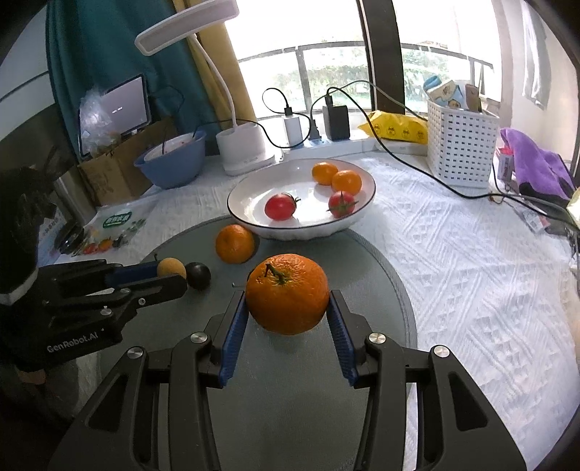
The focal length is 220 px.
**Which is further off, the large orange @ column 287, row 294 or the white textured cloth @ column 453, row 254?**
The white textured cloth is the farther one.

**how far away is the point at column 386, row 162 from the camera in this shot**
It's 33.2cm away.

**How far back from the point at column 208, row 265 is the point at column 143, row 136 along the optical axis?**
It's 17.6cm farther away.

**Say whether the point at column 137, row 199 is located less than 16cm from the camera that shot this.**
No

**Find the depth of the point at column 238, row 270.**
Looks like 21.4cm.

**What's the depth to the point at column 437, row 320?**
Maybe 13.5cm.

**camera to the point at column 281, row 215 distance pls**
Its depth is about 23.7cm.

